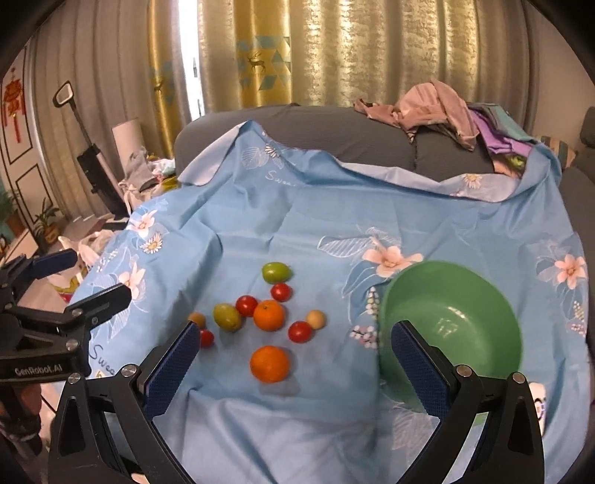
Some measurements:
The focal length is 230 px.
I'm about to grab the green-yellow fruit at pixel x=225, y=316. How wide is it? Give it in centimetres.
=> Around 4.4 centimetres
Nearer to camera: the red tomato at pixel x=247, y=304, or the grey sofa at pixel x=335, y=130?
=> The red tomato
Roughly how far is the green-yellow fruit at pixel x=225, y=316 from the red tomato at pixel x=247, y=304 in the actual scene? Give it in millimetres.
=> Around 35 millimetres
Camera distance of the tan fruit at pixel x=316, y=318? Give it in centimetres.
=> Around 28.5 centimetres
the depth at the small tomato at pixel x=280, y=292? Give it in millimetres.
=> Around 322 millimetres
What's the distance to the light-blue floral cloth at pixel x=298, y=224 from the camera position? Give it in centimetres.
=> Around 44.8 centimetres
